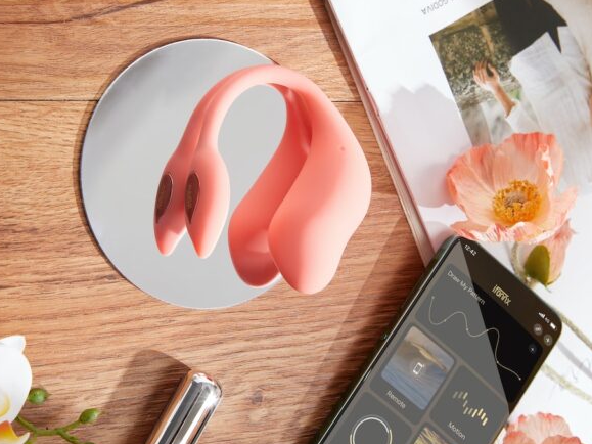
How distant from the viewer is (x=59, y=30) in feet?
1.35

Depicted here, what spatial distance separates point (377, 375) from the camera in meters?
0.47

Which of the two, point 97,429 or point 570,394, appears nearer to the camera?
point 97,429

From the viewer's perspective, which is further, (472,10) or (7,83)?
(472,10)

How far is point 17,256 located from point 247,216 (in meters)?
0.13

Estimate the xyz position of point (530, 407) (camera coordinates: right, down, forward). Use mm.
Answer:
(152, 121, 507)

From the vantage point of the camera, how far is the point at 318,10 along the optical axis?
46cm

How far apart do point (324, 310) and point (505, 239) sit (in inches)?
4.6

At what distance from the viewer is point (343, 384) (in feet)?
1.55

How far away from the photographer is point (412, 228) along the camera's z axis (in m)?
0.48

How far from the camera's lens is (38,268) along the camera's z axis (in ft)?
1.36

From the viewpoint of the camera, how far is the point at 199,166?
375 millimetres

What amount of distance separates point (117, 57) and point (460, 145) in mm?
219

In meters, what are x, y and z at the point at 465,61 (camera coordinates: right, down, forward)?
(0.11, -0.10, 0.48)

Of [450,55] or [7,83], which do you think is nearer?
[7,83]

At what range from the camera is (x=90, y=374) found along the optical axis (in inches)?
16.7

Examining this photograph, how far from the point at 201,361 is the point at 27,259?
11cm

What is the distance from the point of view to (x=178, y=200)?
412 mm

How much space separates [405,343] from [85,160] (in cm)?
22

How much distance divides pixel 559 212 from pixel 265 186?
0.19 meters

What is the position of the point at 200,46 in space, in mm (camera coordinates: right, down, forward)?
(-54, -100, 434)
